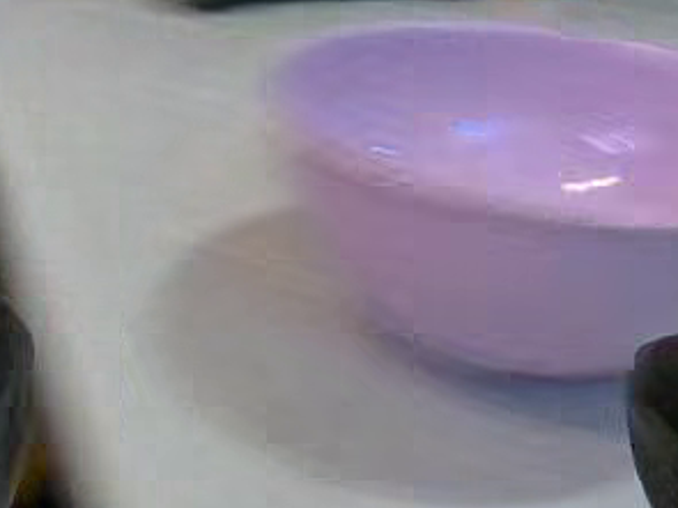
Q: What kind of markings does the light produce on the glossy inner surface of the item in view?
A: The light produces small, bright reflected highlights on it.
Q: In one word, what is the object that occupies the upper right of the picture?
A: Bowl
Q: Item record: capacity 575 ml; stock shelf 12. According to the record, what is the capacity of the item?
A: The capacity of the item is 575 ml.
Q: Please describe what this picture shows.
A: The picture shows a slightly blurred close-up of a glossy lilac bowl casting a soft shadow on a pale surface, with dark gripper parts at the left and right edges.
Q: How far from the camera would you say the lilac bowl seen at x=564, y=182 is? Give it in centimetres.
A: 29.5 cm
